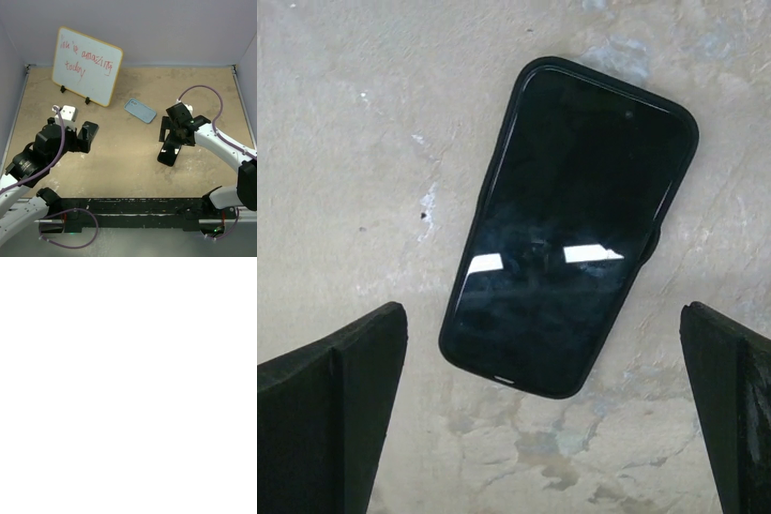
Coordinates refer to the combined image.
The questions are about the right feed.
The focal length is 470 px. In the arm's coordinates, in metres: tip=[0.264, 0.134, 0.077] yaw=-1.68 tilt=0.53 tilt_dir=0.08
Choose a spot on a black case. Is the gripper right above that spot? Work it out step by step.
Black case: pixel (568, 225)
Spot straight below the gripper: (558, 251)
Error right in the picture ≈ 0.004 m
Error up in the picture ≈ 0.012 m
Picture right, in the arm's axes = (cos(yaw), sin(yaw)) = (cos(-1.68), sin(-1.68)) = (-0.109, -0.994)
Picture up, in the arm's axes = (-sin(yaw), cos(yaw)) = (0.994, -0.109)
Move = error right * picture right + error up * picture up = 0.004 * (-0.109, -0.994) + 0.012 * (0.994, -0.109) = (0.011, -0.005) m
Goal = tip + move = (0.264, 0.134) + (0.011, -0.005) = (0.275, 0.129) m
Distance to move = sqrt(0.011^2 + (-0.005)^2) = 0.012 m
Lined up (within 0.02 m)? 0.012 < 0.02, so yes
